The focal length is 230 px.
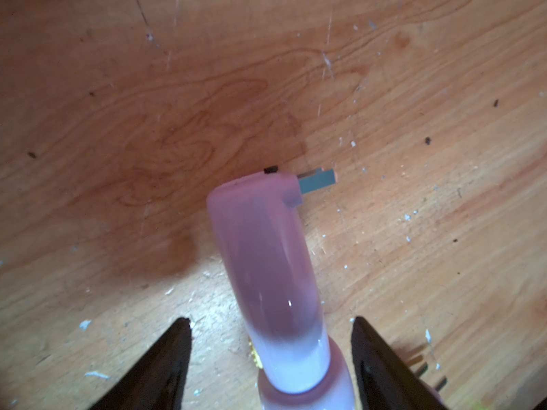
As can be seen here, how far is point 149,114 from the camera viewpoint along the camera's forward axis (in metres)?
0.094

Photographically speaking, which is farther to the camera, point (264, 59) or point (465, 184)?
point (465, 184)

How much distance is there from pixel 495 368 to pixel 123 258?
321 mm

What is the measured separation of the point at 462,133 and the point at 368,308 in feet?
0.403

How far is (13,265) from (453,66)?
0.785 feet

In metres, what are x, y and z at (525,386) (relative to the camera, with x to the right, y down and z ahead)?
(0.259, 0.175, 0.246)

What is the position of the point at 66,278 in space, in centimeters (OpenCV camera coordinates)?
(-8.9, 3.0, 9.8)

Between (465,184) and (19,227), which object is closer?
(19,227)

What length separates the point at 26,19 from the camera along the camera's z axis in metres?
0.077

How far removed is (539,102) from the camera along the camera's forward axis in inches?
6.55

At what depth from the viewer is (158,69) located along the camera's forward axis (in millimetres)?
92

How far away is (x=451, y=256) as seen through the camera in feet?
0.559

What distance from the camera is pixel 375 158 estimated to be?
0.133 metres

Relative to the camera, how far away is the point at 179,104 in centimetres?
9.7

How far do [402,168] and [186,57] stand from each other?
0.424 ft

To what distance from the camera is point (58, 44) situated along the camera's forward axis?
81mm

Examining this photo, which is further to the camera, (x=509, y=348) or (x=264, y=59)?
(x=509, y=348)

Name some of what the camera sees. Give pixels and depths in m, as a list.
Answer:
- plug (317, 181): 0.124 m
